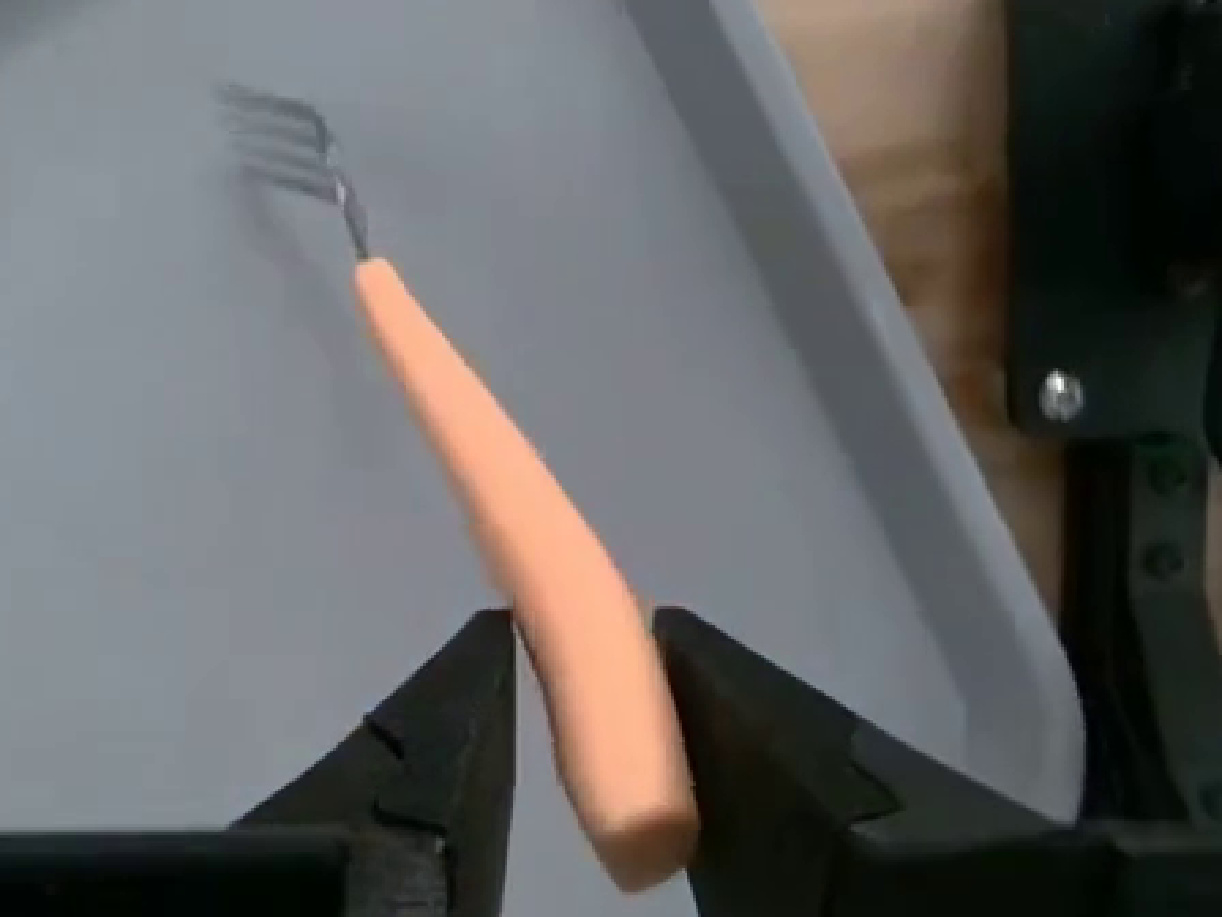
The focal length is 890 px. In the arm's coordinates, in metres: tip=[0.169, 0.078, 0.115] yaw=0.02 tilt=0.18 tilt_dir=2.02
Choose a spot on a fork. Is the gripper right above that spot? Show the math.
Fork: at (508, 506)
Going straight down, the gripper lands at: (588, 645)
Gap right in the image ≈ -0.011 m
Gap up in the image ≈ 0.017 m
Image right, in the arm's axes = (cos(yaw), sin(yaw)) = (cos(0.02), sin(0.02)) = (1.000, 0.020)
Image up, in the arm's axes = (-sin(yaw), cos(yaw)) = (-0.020, 1.000)
Move = gap right × image right + gap up × image up = -0.011 × (1.000, 0.020) + 0.017 × (-0.020, 1.000) = (-0.011, 0.017) m
Goal = tip + move = (0.169, 0.078) + (-0.011, 0.017) = (0.158, 0.095) m
Distance to move = √((-0.011)² + 0.017²) = 0.02025 m
Lined up (within 0.02 m)? 0.02025 ≥ 0.02, so no
